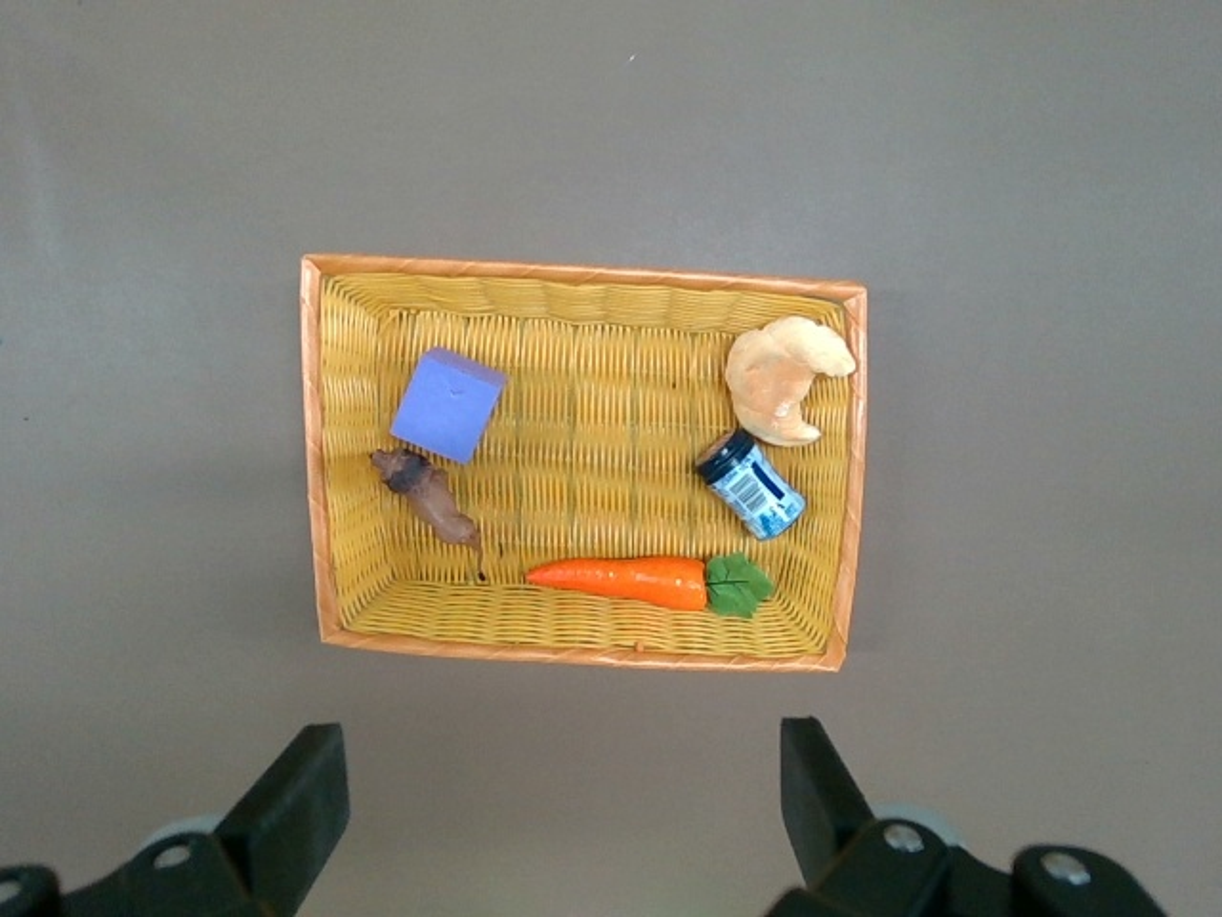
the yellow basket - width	39 centimetres
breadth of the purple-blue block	6 centimetres
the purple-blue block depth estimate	51 centimetres
